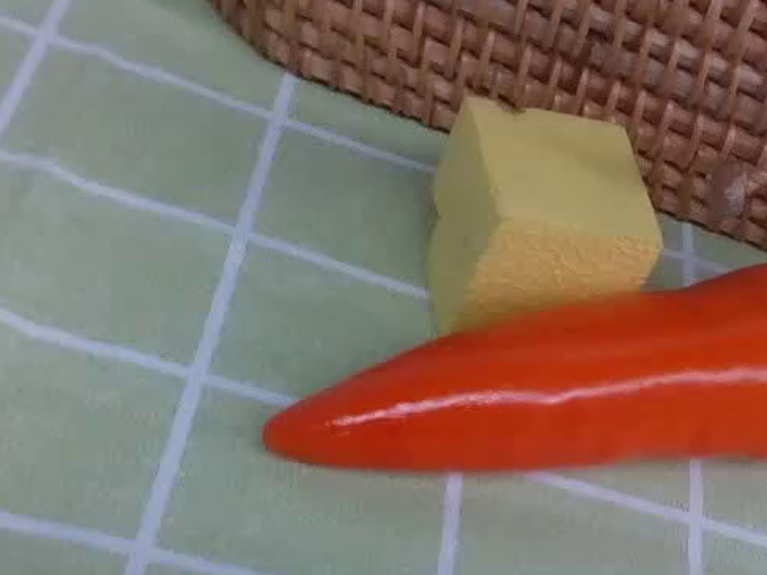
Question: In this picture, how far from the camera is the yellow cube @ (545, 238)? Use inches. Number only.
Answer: 10.2

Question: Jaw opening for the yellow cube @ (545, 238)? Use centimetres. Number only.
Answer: 4.0

